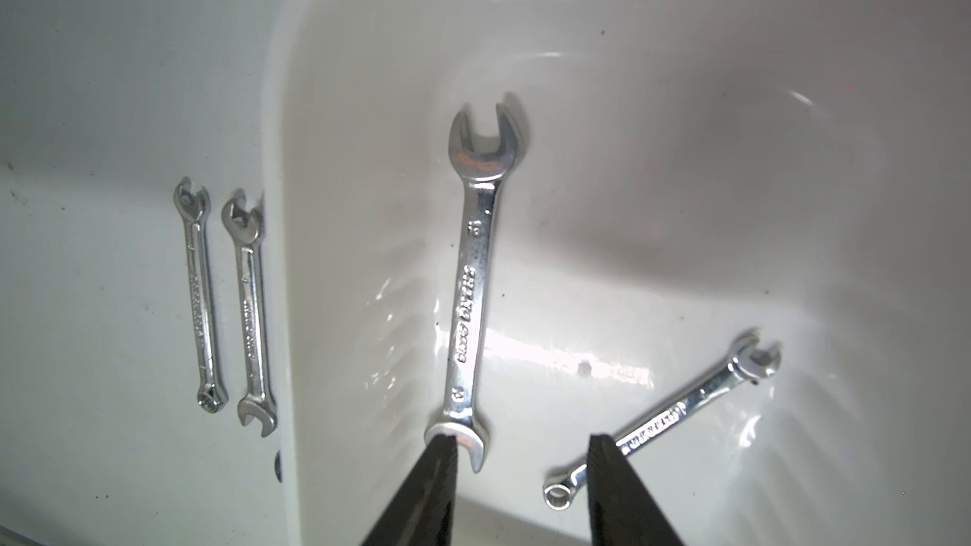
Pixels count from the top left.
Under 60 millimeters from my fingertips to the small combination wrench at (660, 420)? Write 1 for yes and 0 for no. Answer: 0
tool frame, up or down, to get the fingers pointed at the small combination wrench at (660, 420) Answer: down
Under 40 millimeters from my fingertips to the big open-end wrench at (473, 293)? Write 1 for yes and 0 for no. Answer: 0
